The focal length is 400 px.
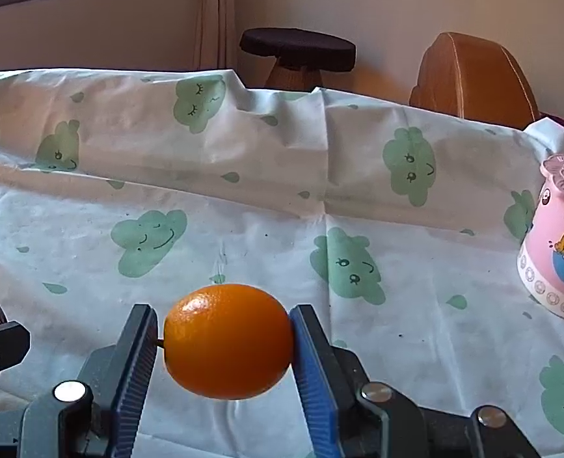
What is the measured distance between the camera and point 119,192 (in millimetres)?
266

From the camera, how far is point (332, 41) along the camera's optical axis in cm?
189.2

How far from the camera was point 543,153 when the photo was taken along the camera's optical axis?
1.035 feet

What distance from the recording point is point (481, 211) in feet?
0.964

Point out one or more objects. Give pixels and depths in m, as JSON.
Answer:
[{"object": "white tablecloth", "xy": [215, 181], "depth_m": 0.285}, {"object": "dark round stool", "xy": [298, 51], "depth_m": 1.747}]

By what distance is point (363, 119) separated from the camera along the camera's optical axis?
1.009ft

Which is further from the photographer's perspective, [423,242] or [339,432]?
[423,242]

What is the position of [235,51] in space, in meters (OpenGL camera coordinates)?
(-0.252, 1.047, -2.180)

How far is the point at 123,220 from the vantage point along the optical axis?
24.7cm

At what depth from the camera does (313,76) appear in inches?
77.03

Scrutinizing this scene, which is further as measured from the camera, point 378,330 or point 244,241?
point 244,241

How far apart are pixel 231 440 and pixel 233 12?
2.324m

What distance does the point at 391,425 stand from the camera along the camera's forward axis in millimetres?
67

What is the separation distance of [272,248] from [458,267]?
128mm

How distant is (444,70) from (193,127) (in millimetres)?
1227

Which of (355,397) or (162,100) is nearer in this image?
(355,397)

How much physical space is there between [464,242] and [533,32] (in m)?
2.206

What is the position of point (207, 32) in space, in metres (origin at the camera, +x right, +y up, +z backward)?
(-0.393, 1.109, -2.030)
